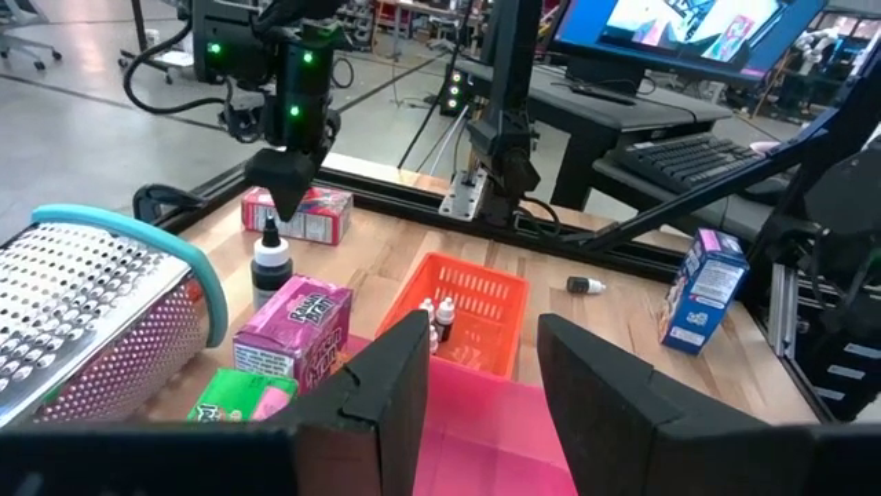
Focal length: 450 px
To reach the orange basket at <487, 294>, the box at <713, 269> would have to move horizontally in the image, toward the left.
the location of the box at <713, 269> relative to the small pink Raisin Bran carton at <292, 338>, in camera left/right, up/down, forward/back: 14.1 inches right, 1.2 inches up and 8.0 inches forward
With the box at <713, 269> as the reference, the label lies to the left in the picture.
